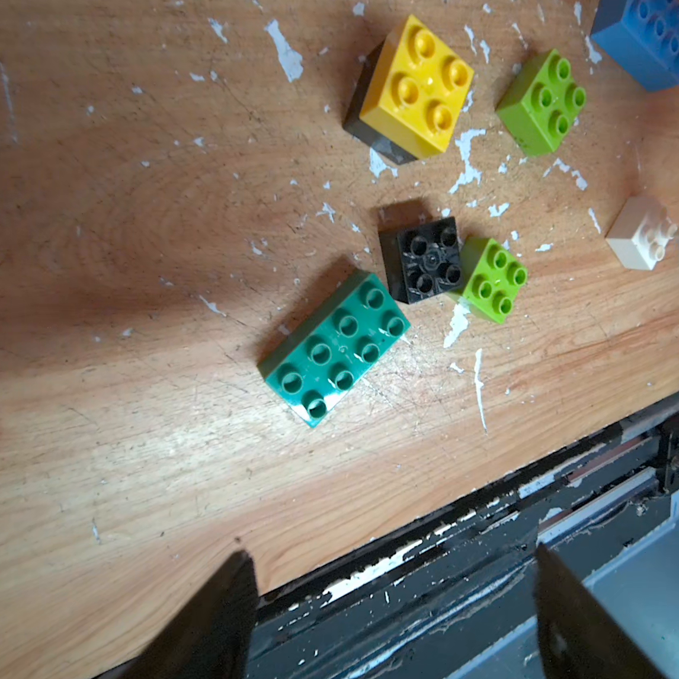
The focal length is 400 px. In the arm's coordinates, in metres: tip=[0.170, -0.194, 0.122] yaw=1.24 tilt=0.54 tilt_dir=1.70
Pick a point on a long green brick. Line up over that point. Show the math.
Long green brick: pixel (348, 334)
Where the gripper would land: (279, 407)
Gap right in the image ≈ 0.027 m
Gap up in the image ≈ 0.035 m
Image right, in the arm's axes = (cos(yaw), sin(yaw)) = (cos(1.24), sin(1.24)) = (0.325, 0.946)
Image up, in the arm's axes = (-sin(yaw), cos(yaw)) = (-0.946, 0.325)
Move = gap right × image right + gap up × image up = 0.027 × (0.325, 0.946) + 0.035 × (-0.946, 0.325) = (-0.024, 0.037) m
Target = tip + move = (0.170, -0.194) + (-0.024, 0.037) = (0.146, -0.157) m
Length of the move = √((-0.024)² + 0.037²) = 0.044 m
Lined up to begin with (within 0.02 m)? 0.044 ≥ 0.02, so no
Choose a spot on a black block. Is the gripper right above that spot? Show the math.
Black block: pixel (419, 250)
Where the gripper would land: (279, 407)
Gap right in the image ≈ 0.064 m
Gap up in the image ≈ 0.067 m
Image right, in the arm's axes = (cos(yaw), sin(yaw)) = (cos(1.24), sin(1.24)) = (0.325, 0.946)
Image up, in the arm's axes = (-sin(yaw), cos(yaw)) = (-0.946, 0.325)
Move = gap right × image right + gap up × image up = 0.064 × (0.325, 0.946) + 0.067 × (-0.946, 0.325) = (-0.043, 0.082) m
Target = tip + move = (0.170, -0.194) + (-0.043, 0.082) = (0.127, -0.112) m
Length of the move = √((-0.043)² + 0.082²) = 0.093 m
Lined up (within 0.02 m)? 0.093 ≥ 0.02, so no
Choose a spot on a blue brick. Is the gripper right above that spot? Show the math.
Blue brick: pixel (648, 33)
Where the gripper would land: (279, 407)
Gap right in the image ≈ 0.205 m
Gap up in the image ≈ 0.173 m
Image right, in the arm's axes = (cos(yaw), sin(yaw)) = (cos(1.24), sin(1.24)) = (0.325, 0.946)
Image up, in the arm's axes = (-sin(yaw), cos(yaw)) = (-0.946, 0.325)
Move = gap right × image right + gap up × image up = 0.205 × (0.325, 0.946) + 0.173 × (-0.946, 0.325) = (-0.097, 0.250) m
Target = tip + move = (0.170, -0.194) + (-0.097, 0.250) = (0.073, 0.056) m
Length of the move = √((-0.097)² + 0.250²) = 0.268 m
Lined up (within 0.02 m)? 0.268 ≥ 0.02, so no
